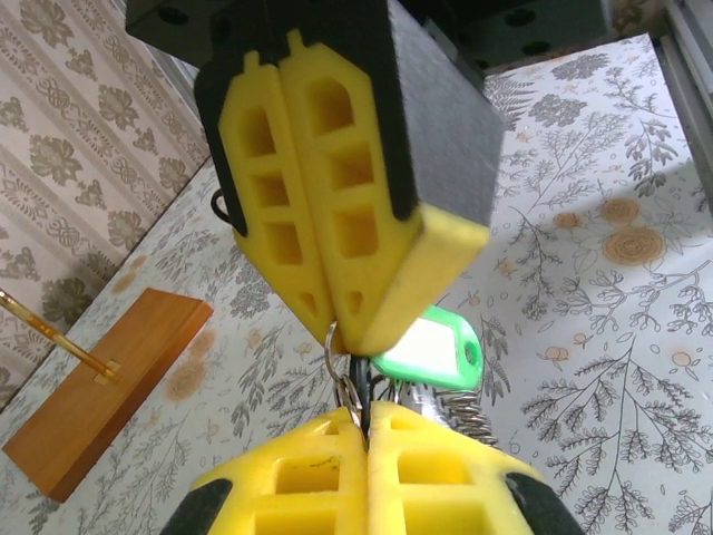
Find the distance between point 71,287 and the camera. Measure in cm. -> 60.0 cm.
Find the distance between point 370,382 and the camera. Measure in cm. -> 9.5 cm.
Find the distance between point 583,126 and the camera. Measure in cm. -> 43.6 cm.
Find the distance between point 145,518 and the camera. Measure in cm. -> 32.5 cm.
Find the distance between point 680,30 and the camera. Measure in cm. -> 48.1 cm.
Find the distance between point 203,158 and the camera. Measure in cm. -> 82.9 cm.
